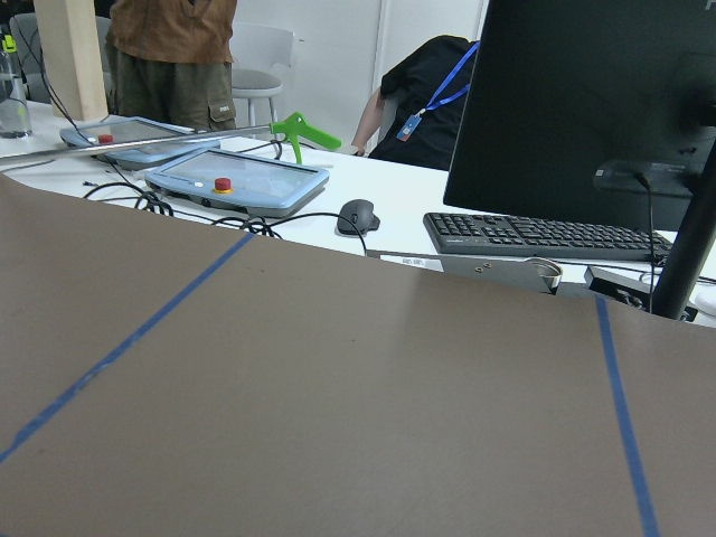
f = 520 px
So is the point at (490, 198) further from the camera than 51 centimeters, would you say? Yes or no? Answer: Yes
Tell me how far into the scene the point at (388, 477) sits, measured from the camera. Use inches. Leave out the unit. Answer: 13.3
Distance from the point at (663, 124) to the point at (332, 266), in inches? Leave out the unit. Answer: 16.1
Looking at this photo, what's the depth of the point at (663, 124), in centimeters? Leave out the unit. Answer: 58.6
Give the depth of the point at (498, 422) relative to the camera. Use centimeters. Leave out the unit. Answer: 39.1
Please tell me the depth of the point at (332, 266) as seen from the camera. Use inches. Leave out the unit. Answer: 22.5
